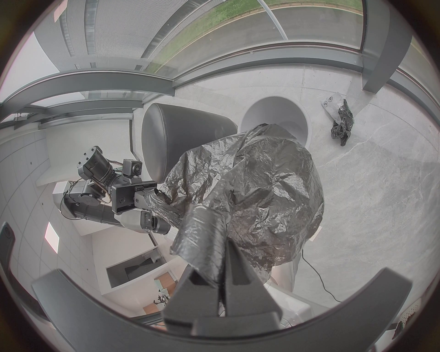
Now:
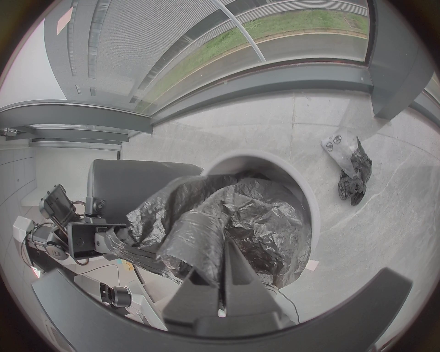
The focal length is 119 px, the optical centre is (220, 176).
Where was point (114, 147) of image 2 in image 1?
[127, 116]
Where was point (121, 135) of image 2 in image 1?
[135, 102]
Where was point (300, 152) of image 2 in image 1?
[306, 108]
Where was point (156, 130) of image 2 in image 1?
[178, 92]
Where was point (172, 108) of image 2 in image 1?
[198, 71]
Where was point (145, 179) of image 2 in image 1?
[196, 118]
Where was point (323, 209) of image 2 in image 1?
[321, 148]
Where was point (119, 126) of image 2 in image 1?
[144, 89]
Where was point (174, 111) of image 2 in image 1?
[200, 74]
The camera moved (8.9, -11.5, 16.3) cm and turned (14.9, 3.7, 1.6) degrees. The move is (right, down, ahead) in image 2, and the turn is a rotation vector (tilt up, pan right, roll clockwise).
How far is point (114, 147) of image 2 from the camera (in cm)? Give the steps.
Match in image 1: (127, 116)
Lens distortion: too large to triangulate
Depth by eye ≈ 269.1 cm
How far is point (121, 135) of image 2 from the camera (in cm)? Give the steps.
Match in image 1: (135, 102)
Lens distortion: too large to triangulate
Depth by eye ≈ 178.6 cm
